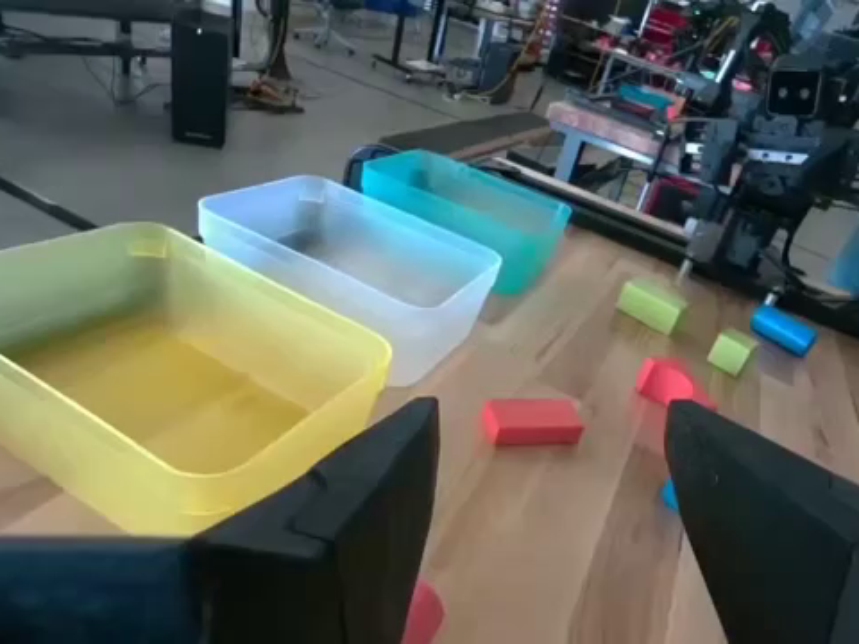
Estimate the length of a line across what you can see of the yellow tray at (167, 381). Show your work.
Actual size ~ 14.3 cm
Opposite edges: (74, 493), (201, 245)
Size in pixels = sqrt((201 - 74)**2 + (493 - 245)**2) = 279 px
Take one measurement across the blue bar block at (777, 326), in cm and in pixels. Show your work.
Actual size ~ 6.3 cm
Opposite edges: (754, 314), (812, 346)
Size in pixels = sqrt((812 - 754)**2 + (346 - 314)**2) = 66 px
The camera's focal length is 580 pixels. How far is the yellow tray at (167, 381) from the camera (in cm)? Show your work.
Depth = focal length * actual size / size in pixels = 580 * 14.3 / 279 = 29.7 cm
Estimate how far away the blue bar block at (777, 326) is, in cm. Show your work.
Depth = focal length * actual size / size in pixels = 580 * 6.3 / 66 = 55.4 cm
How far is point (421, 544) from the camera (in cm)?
9.3
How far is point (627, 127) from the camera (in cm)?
156.4
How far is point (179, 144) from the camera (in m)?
2.921
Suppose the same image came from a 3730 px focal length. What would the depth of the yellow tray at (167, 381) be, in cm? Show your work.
Depth = focal length * actual size / size in pixels = 3730 * 14.3 / 279 = 191.2 cm
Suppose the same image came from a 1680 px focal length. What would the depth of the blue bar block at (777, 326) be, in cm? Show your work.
Depth = focal length * actual size / size in pixels = 1680 * 6.3 / 66 = 160.4 cm
